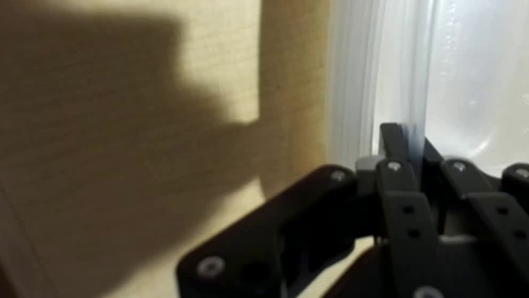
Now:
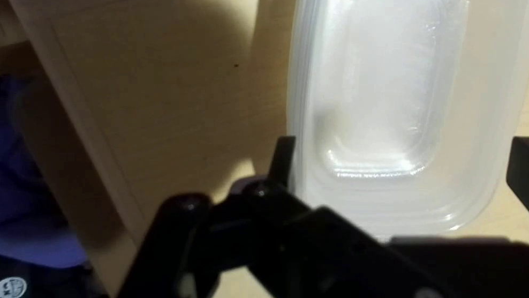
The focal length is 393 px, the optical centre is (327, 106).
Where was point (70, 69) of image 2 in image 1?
out of view
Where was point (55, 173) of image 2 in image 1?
out of view
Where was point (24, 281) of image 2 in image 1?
out of view
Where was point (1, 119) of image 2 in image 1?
out of view
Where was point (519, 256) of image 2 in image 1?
on the gripper
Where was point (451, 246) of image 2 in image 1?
on the gripper
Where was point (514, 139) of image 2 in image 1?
on the gripper
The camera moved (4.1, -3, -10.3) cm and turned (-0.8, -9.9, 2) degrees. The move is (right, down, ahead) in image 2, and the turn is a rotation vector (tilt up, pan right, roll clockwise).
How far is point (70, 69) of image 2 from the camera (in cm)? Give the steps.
Same point in image 1: out of view, so can't triangulate
Depth: about 28.2 cm
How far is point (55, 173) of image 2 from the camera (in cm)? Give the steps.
Same point in image 1: out of view, so can't triangulate
Depth: about 36.6 cm
